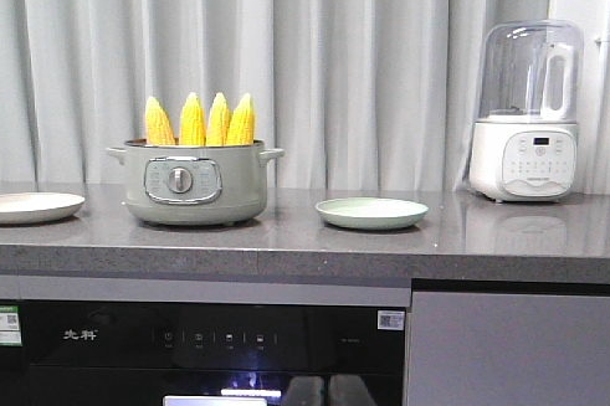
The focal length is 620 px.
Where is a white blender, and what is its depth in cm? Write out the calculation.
Position in the image: (524, 126)
Edges: (521, 200), (530, 22)
Apparent size = √((530 − 521)² + (200 − 22)²) = 178 px
True size ≈ 36.3 cm
Depth = focal length × true size / apparent size = 620 × 36.3 / 178 = 126.4 cm
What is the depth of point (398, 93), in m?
1.459
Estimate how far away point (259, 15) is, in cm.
139.7
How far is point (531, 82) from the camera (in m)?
1.298
